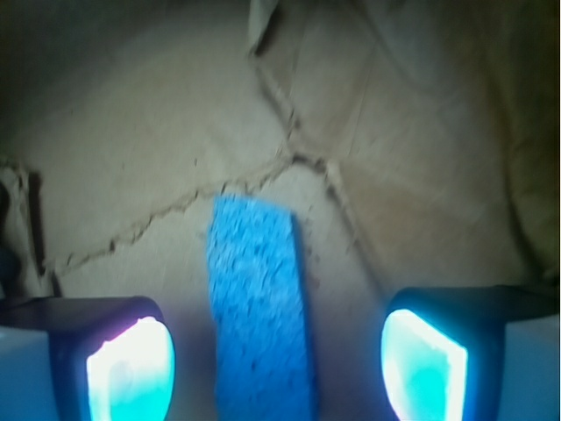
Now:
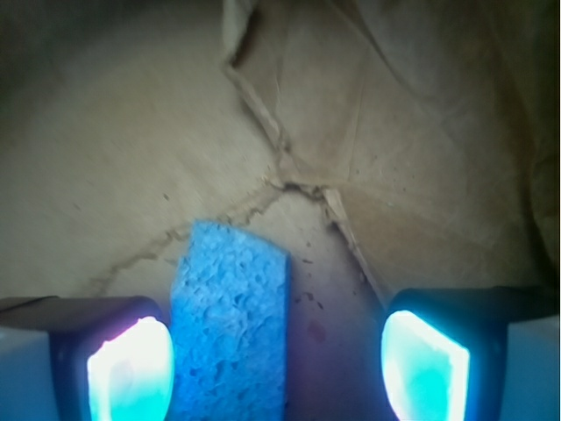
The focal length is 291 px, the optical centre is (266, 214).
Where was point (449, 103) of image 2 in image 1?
[444, 94]
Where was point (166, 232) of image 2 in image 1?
[194, 191]
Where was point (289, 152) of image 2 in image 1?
[298, 129]
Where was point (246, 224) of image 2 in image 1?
[260, 187]
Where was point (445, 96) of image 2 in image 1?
[441, 87]
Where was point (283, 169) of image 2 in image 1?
[293, 143]
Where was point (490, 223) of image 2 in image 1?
[474, 201]
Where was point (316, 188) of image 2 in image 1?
[320, 161]
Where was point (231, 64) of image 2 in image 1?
[255, 53]
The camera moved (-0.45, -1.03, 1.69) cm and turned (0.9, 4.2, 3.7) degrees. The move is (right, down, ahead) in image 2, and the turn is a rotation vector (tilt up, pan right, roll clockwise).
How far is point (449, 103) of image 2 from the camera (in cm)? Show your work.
In image 1: (444, 94)
Lens distortion: too large to triangulate
Depth ≈ 9.0 cm
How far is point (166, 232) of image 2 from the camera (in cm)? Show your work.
In image 1: (194, 191)
Lens distortion: small
Without the rotation = (194, 191) rotated by (-0.9, -4.2, -3.7) degrees = (170, 201)
Disparity in y = 201 - 232 = -31 px
Pixels from centre = 201 - 214 = -13 px
Depth = (focal length * move down - pixels from centre * move ahead) / disparity = (291 * (-1.03) - (-13) * 1.69) / (-31) = (-299.73 - (-21.97)) / (-31) = -277.76 / (-31) = 9.0 cm
